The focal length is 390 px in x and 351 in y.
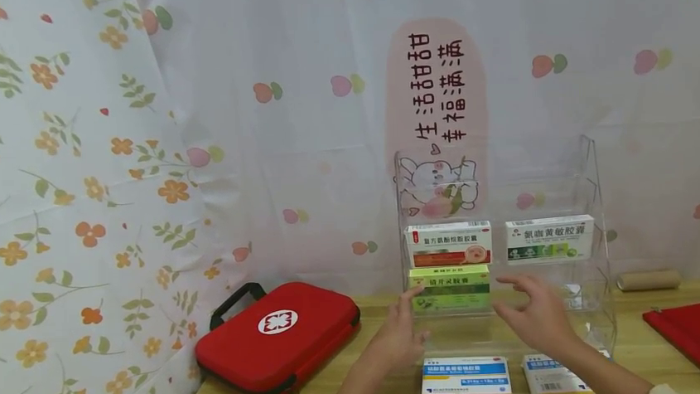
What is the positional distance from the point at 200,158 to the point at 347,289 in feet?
1.268

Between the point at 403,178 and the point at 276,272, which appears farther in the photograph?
the point at 276,272

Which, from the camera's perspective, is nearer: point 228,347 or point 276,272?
point 228,347

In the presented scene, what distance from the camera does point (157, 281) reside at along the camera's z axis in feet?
2.007

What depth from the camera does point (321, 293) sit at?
736mm

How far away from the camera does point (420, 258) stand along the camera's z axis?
2.001 ft

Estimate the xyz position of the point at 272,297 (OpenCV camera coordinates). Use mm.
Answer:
(-147, 215, 756)

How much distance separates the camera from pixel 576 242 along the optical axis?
1.806 feet

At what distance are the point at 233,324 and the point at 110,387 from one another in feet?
0.683

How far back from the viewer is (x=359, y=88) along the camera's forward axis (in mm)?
626

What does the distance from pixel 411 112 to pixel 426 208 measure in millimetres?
185

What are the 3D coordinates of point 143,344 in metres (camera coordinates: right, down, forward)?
(-0.284, 0.228, 0.565)

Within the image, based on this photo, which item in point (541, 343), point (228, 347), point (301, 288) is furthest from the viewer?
point (301, 288)

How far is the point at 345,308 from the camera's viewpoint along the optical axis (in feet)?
2.213

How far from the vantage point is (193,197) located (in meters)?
0.649

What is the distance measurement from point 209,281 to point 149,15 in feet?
1.428

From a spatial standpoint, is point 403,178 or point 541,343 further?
point 403,178

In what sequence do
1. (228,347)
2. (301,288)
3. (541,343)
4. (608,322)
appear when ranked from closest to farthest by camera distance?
1. (541,343)
2. (608,322)
3. (228,347)
4. (301,288)

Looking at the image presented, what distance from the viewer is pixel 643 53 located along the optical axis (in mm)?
530

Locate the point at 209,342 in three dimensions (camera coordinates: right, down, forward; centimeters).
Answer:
(-22.9, 26.7, 65.4)

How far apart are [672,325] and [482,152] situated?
1.434 ft

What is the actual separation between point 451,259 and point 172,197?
440 mm

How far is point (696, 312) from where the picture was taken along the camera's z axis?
55.5 cm
